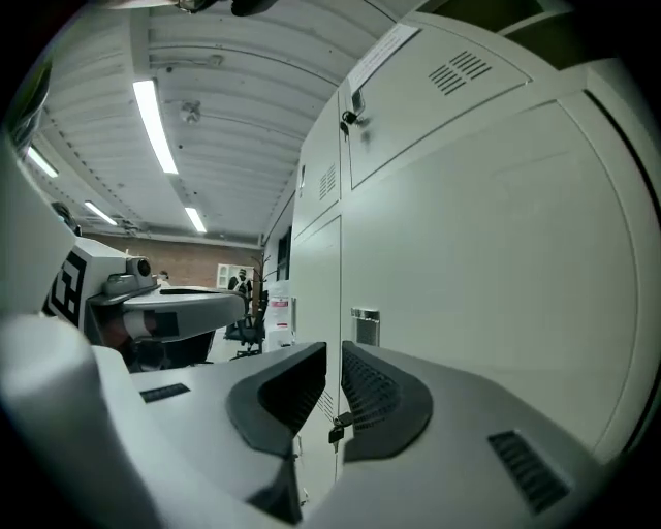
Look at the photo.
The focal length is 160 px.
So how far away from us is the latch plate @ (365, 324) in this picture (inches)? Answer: Looks like 7.0 in.
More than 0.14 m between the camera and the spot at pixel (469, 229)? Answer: no
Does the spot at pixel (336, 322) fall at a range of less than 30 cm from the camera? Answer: yes
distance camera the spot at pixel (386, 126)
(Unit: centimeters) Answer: 16.6 cm or so.
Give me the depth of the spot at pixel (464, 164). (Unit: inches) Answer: Its depth is about 3.6 in.
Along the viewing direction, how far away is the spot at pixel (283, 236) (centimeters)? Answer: 375.5 cm.
